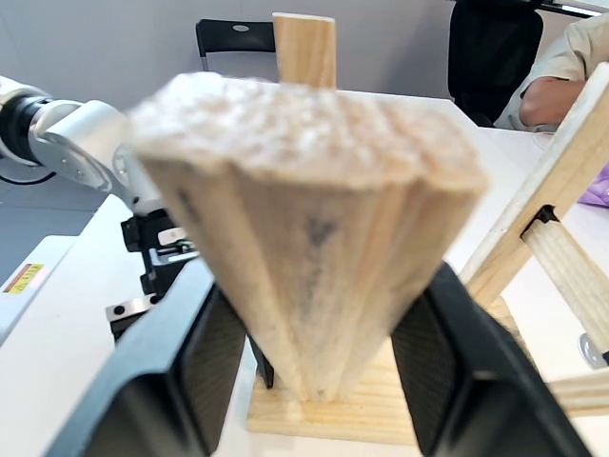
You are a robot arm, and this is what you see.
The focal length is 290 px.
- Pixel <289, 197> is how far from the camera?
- 46 millimetres
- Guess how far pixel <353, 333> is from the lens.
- 75 millimetres
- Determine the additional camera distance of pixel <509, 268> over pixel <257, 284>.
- 147 millimetres
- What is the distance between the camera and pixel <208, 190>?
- 47 millimetres
